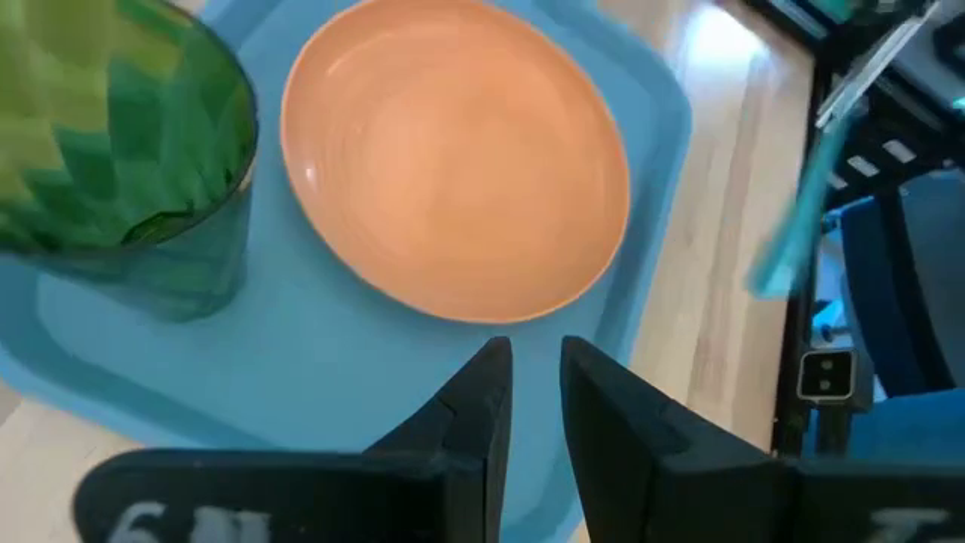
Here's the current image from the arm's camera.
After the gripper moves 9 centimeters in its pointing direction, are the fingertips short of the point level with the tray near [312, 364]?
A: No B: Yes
B
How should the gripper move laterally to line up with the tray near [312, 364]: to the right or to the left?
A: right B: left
B
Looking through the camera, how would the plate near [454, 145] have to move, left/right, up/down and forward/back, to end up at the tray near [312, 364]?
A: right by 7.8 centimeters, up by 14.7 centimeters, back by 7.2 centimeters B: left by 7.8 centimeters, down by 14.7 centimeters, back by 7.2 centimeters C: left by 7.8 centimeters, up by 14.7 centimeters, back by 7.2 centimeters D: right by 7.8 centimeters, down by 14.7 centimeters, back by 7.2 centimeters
B
